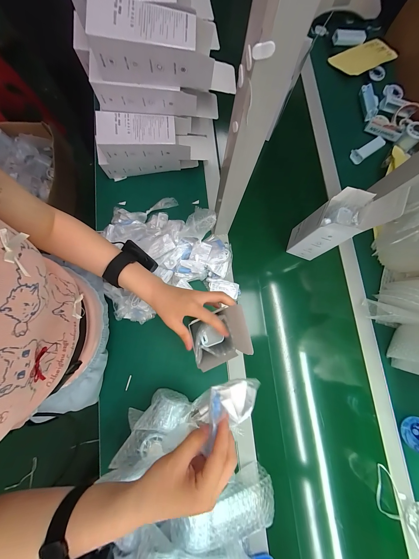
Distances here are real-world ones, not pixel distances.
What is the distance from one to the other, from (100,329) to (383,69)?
1.118m

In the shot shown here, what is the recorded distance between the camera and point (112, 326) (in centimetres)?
47.7

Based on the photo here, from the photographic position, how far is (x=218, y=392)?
0.256 m

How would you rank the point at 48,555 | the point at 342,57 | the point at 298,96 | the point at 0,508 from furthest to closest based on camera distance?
the point at 342,57
the point at 298,96
the point at 0,508
the point at 48,555

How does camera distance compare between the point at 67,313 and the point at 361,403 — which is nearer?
the point at 67,313

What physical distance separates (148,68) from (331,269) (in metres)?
0.752

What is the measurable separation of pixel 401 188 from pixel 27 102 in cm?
169.0

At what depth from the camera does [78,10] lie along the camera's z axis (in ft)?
1.057

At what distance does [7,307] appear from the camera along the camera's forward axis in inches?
7.26

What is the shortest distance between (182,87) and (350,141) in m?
0.577

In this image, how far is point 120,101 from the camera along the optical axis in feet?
1.342

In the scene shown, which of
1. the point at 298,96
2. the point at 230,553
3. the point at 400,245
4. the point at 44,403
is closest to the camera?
the point at 44,403

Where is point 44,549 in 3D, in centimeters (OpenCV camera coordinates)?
(-16.0, 26.1, 20.0)

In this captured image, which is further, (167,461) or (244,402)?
(244,402)

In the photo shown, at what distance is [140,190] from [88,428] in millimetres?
605

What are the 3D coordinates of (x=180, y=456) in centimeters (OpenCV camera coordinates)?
(-3.1, 18.6, 21.9)

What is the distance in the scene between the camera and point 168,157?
491mm

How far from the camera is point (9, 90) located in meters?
1.063

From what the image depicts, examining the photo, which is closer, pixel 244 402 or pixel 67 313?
pixel 244 402

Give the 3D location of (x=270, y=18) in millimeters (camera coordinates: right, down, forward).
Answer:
(45, -194, 155)

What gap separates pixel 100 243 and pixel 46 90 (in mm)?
1910

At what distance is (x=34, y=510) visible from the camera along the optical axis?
0.758ft

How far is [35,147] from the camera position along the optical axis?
1021mm
